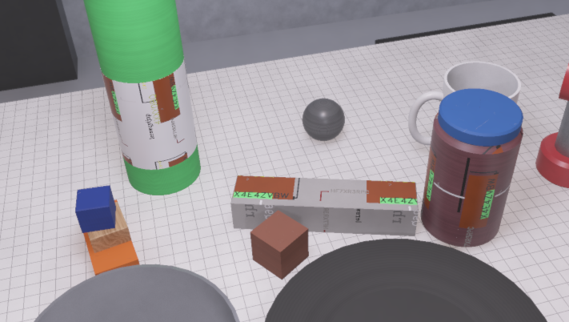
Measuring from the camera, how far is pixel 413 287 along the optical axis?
0.630 m

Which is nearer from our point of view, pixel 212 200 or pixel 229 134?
pixel 212 200

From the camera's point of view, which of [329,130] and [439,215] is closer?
[439,215]

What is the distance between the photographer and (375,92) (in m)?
0.904

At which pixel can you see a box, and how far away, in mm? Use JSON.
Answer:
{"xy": [328, 204], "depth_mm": 674}

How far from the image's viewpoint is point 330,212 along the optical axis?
2.220ft

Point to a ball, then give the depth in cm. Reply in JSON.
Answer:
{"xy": [323, 119], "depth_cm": 78.5}

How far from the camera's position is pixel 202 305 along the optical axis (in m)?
0.555

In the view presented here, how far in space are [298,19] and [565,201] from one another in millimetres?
2282

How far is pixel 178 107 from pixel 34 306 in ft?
0.806

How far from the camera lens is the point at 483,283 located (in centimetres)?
62.0

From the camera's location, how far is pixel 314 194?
687 mm

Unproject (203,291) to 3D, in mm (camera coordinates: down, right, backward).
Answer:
(109, -68, -540)

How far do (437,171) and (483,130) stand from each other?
0.070m

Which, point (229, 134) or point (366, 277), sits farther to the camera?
point (229, 134)

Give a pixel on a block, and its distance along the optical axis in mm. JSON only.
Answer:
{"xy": [95, 209], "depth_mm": 626}

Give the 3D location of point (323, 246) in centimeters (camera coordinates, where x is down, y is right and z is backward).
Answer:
(9.1, 4.2, -68.2)

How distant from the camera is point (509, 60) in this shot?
0.959m

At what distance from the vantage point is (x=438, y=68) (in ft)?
3.109

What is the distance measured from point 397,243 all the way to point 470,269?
0.253ft
